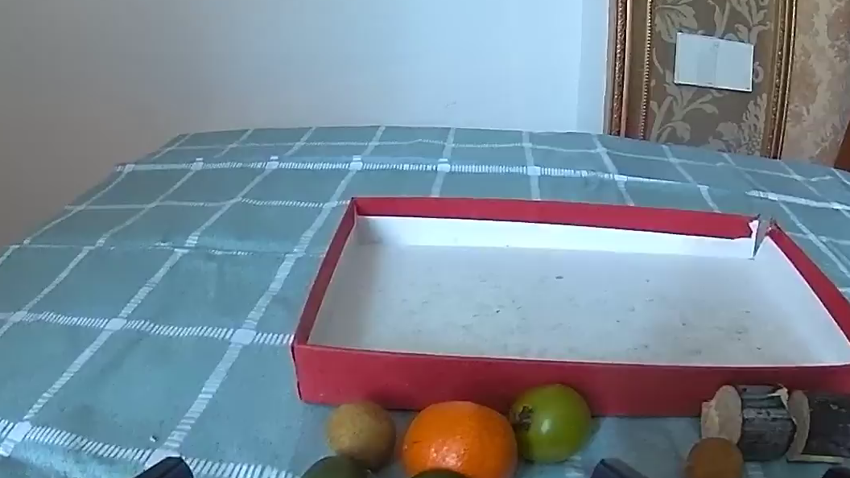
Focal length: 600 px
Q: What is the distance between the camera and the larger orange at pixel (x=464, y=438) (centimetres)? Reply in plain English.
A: In this image, the depth of the larger orange at pixel (x=464, y=438) is roughly 20.6 centimetres.
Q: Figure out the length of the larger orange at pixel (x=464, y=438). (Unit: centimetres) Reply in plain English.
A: The overall length of the larger orange at pixel (x=464, y=438) works out to 4.2 centimetres.
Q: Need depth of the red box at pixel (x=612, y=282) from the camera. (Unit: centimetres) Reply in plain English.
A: Looking through the camera, the red box at pixel (x=612, y=282) is about 37.0 centimetres away.
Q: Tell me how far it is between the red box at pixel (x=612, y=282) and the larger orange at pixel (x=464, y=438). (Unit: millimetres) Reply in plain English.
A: Straight-line distance, the red box at pixel (x=612, y=282) to the larger orange at pixel (x=464, y=438): 211 millimetres.
